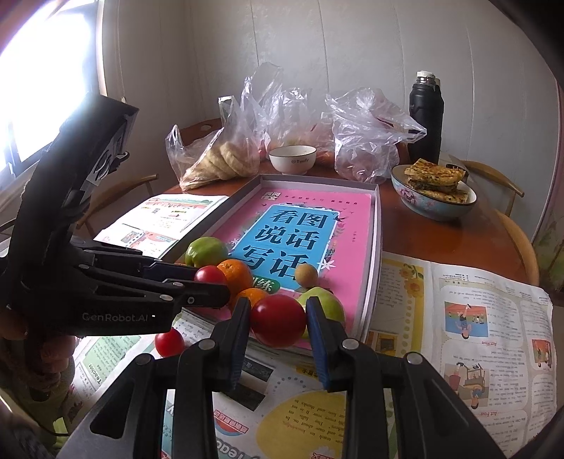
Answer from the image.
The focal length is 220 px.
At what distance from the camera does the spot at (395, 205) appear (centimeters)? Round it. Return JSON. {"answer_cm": 35}
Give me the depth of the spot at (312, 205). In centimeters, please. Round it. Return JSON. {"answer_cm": 35}
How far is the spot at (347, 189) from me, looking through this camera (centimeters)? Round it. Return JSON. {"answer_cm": 36}
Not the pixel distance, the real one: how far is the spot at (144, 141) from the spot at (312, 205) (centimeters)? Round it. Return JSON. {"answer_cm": 110}
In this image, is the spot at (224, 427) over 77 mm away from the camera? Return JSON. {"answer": true}
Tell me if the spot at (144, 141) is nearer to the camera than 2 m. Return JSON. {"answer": true}
